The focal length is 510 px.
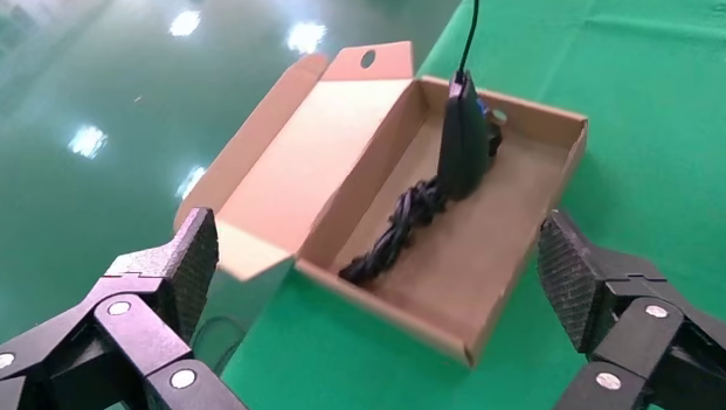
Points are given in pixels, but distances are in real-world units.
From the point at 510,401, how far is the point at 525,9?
1.495 feet

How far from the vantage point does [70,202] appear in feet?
2.285

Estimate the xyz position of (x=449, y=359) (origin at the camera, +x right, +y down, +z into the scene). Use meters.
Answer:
(0.074, 0.133, 0.441)

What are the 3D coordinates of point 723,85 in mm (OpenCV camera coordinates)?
(347, -115, 496)

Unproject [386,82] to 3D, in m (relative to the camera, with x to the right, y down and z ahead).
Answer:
(0.026, -0.138, 0.572)

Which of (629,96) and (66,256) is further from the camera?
(66,256)

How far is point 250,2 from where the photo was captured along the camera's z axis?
0.819 metres

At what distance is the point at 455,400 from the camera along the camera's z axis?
16.70 inches

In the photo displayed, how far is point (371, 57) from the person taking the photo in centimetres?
62.5

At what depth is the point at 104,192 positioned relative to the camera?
68.8 centimetres

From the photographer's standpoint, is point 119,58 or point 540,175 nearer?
point 540,175

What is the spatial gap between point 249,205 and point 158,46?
0.417m

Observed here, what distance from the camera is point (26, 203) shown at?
2.366 ft

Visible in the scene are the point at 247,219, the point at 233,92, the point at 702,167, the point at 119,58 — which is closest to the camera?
the point at 702,167

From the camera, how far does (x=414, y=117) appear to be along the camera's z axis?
559 millimetres

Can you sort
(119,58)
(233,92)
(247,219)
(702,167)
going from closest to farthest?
1. (702,167)
2. (247,219)
3. (233,92)
4. (119,58)

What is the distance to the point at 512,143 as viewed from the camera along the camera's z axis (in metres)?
0.526

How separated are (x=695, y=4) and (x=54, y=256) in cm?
82.2

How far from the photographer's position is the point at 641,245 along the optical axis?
0.445 meters

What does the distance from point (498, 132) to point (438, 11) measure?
0.835 feet

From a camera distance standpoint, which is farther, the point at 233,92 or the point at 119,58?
the point at 119,58

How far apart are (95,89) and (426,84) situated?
58.0 cm

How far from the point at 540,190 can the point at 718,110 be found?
0.596 ft
